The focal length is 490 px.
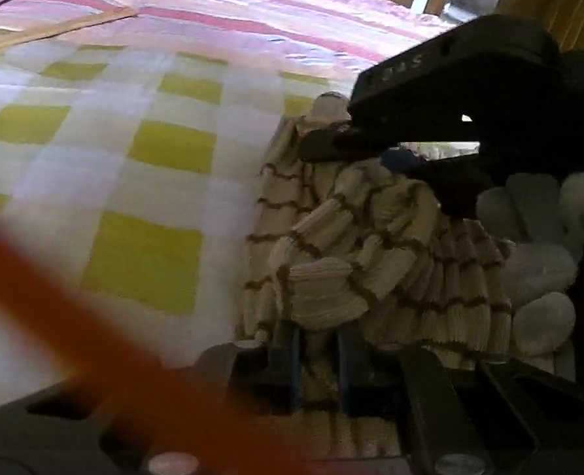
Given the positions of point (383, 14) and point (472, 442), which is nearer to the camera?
point (472, 442)

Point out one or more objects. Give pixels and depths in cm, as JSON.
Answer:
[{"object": "checked sheet", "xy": [102, 159], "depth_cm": 28.5}]

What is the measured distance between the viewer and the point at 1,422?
0.214 ft

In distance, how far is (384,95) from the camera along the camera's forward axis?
18.5 cm

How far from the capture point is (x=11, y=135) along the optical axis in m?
0.279

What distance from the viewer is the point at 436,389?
0.083m

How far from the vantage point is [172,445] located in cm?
6.7

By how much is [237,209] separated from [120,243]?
78 millimetres

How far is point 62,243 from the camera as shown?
0.735 ft

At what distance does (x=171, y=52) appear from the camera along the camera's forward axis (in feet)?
1.579

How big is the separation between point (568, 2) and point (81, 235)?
3.152 m

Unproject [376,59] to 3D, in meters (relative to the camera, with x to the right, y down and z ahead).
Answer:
(0.119, -0.254, 0.656)

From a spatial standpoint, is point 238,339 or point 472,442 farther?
point 238,339

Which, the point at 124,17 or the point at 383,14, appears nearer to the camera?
the point at 124,17

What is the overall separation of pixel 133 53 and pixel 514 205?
1.302 feet

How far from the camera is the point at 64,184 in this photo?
25.8 centimetres

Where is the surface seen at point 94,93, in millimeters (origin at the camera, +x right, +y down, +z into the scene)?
(-157, -111, 351)

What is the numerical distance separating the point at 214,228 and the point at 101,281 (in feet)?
0.245
